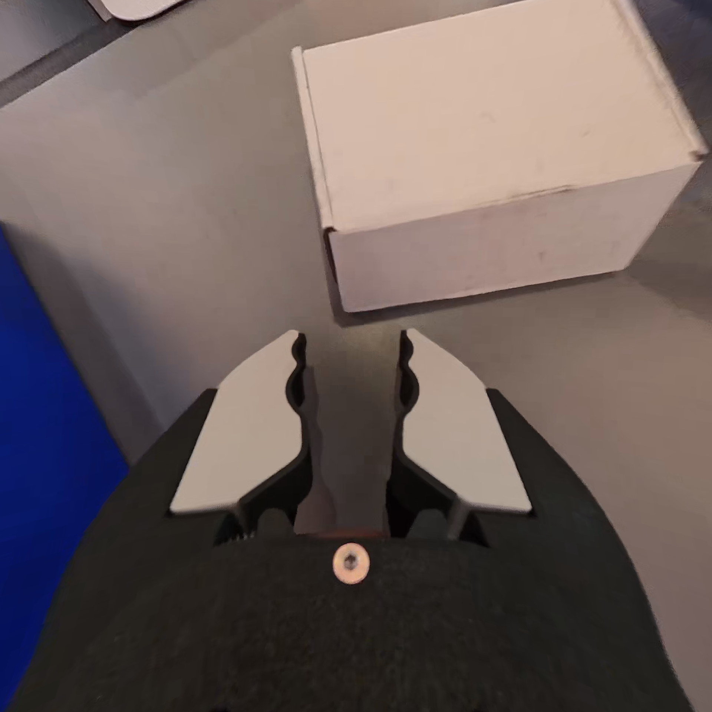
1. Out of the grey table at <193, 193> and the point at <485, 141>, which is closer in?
the point at <485, 141>
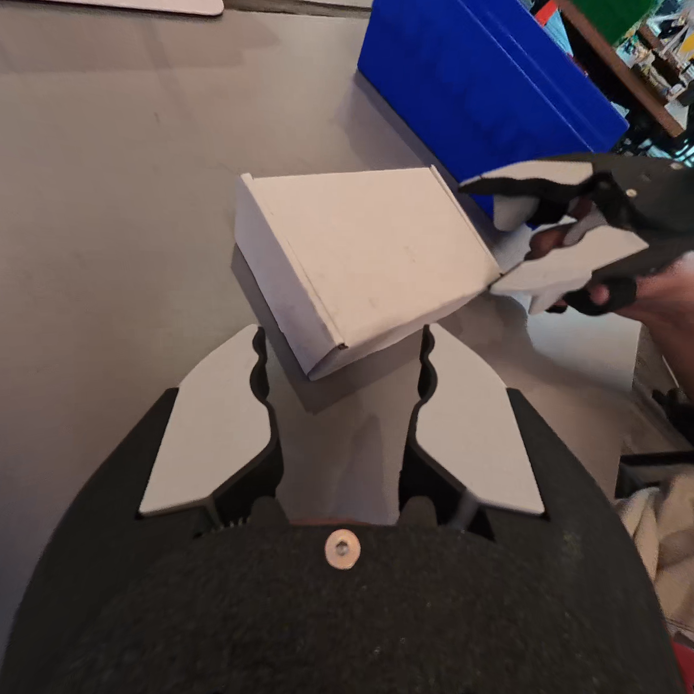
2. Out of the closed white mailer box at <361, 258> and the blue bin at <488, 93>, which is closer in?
the closed white mailer box
